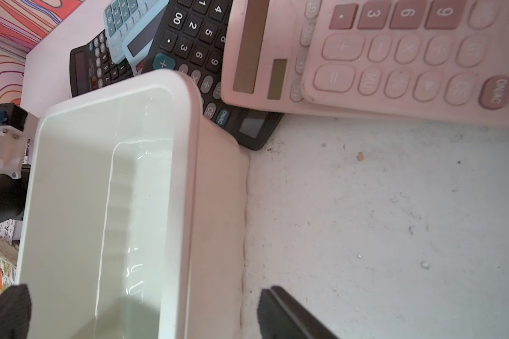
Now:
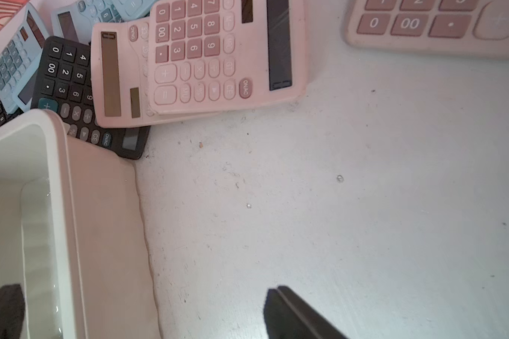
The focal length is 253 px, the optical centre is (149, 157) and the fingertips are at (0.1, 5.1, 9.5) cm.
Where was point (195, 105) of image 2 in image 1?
[382, 102]
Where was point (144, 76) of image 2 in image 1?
[301, 45]
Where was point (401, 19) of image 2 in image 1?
out of view
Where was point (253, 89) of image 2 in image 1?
out of view
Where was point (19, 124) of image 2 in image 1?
[144, 83]
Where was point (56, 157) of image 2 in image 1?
[184, 137]
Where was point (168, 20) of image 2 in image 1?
out of view
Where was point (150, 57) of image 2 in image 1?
[322, 19]
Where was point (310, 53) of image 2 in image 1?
out of view
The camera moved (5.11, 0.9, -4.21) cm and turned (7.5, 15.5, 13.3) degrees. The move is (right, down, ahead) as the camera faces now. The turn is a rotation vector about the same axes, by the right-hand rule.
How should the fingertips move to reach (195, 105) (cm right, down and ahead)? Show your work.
Same point in image 1: (382, 102)
Lens distortion: small
Without the rotation = (382, 102) rotated by (-7.5, -15.5, -13.3) degrees = (264, 107)
Disparity in x = 264 - 195 = 69 px
Pixels from centre = 264 - 149 = 115 px
Depth = (focal length × move right - pixels from centre × move ahead) / disparity = (253 × 5.11 - 115 × (-4.21)) / 69 = (1292.83 - (-484.15)) / 69 = 1776.98 / 69 = 25.8 cm
Right of the camera ≈ 4.7 cm
Down from the camera ≈ -5.0 cm
Offset = (right, down, depth) - fingertips = (4.7, -5.0, 25.8) - (0.1, 5.1, 9.5) = (4.6, -10.1, 16.3) cm
Would the fingertips close on that exact spot? no
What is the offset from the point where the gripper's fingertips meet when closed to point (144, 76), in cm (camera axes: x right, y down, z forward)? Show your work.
Same point in image 1: (301, 45)
Lens distortion: small
Without the rotation = (301, 45) rotated by (-7.5, -15.5, -13.3) degrees = (194, 72)
Disparity in x = 194 - 144 = 50 px
Pixels from centre = 194 - 149 = 45 px
Depth = (focal length × move right - pixels from centre × move ahead) / disparity = (253 × 5.11 - 45 × (-4.21)) / 50 = (1292.83 - (-189.45)) / 50 = 1482.28 / 50 = 29.6 cm
Right of the camera ≈ -0.6 cm
Down from the camera ≈ -8.9 cm
Offset = (right, down, depth) - fingertips = (-0.6, -8.9, 29.6) - (0.1, 5.1, 9.5) = (-0.7, -14.0, 20.1) cm
Would the fingertips close on that exact spot? no
